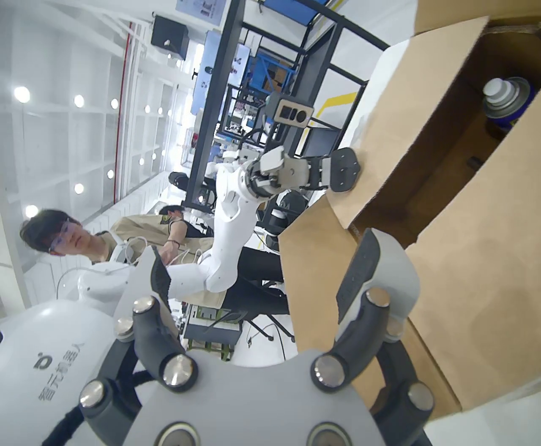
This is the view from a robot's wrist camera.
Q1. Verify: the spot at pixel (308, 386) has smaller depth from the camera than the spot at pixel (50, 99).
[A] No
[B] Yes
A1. B

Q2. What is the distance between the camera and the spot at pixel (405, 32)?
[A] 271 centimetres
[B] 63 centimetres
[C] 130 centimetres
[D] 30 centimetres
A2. C

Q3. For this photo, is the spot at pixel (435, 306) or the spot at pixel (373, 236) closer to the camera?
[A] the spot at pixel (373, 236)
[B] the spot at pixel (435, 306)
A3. A

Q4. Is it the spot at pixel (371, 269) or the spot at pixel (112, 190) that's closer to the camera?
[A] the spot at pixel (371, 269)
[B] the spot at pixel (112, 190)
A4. A

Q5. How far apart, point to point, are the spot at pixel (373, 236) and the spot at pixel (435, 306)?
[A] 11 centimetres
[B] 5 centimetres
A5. A

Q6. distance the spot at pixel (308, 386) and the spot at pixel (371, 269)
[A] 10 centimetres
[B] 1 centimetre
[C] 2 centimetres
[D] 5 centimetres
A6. D

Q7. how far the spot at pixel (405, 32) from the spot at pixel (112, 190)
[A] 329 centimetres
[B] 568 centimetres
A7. B

